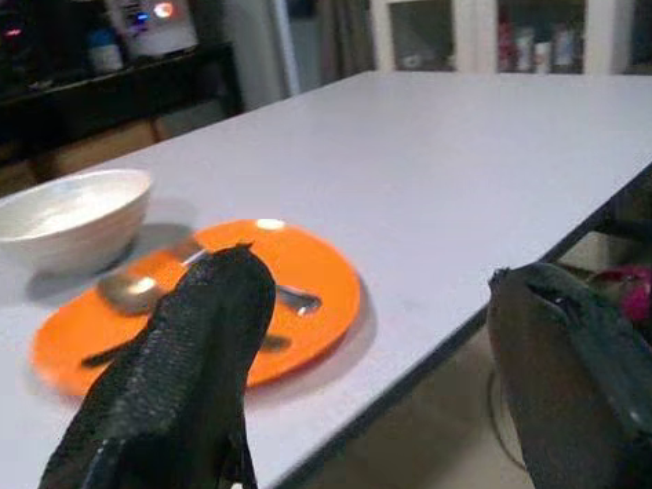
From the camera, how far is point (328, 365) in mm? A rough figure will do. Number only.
340
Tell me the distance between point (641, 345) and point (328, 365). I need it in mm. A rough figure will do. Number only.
279
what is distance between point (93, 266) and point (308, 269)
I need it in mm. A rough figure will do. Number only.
200
